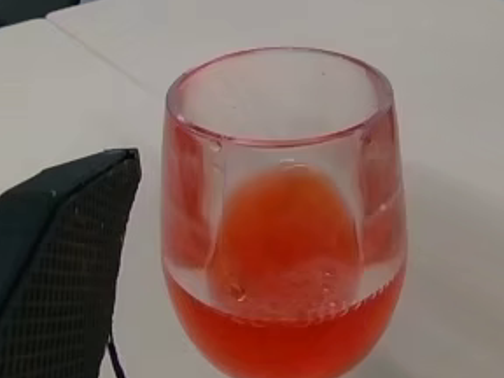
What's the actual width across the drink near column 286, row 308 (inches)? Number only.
2.1

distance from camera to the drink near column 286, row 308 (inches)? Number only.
6.8

